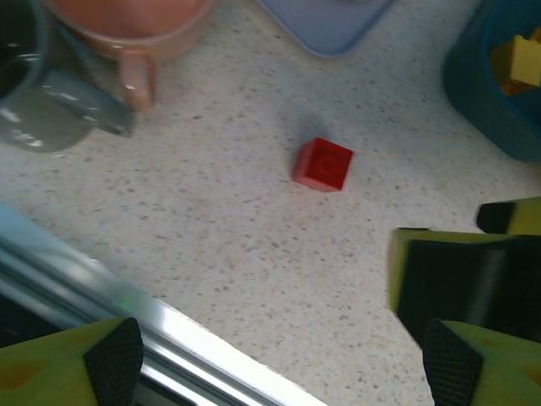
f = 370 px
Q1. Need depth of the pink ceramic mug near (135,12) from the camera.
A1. It's roughly 284 millimeters from the lens.

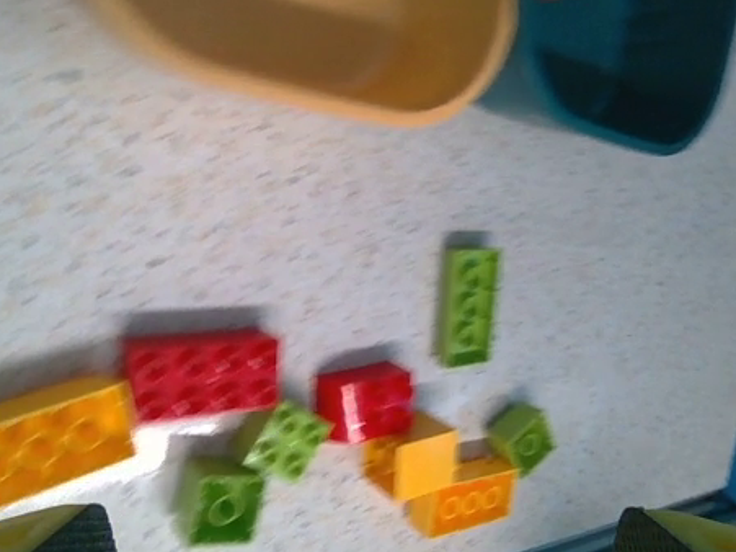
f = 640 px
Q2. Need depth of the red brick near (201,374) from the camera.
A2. It's roughly 250 millimeters from the lens.

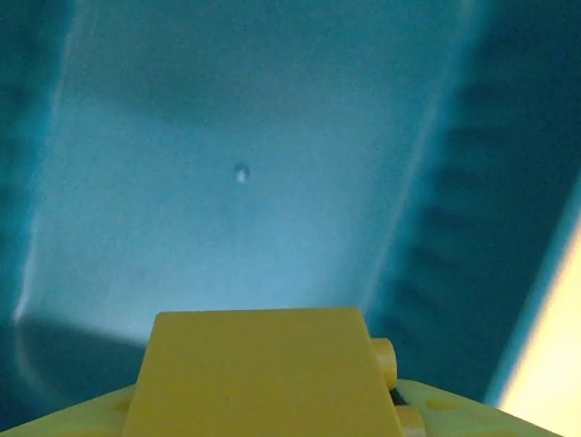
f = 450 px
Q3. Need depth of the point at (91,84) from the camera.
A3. It's roughly 150 millimeters from the lens.

